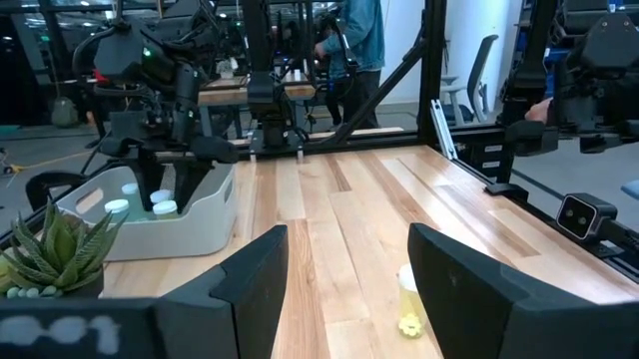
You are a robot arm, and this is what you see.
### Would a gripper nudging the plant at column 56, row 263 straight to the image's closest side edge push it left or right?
Left

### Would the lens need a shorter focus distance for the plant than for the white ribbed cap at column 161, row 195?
Yes

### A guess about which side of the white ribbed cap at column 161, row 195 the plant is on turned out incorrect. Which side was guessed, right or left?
Right

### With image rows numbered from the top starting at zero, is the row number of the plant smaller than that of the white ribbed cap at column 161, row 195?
No

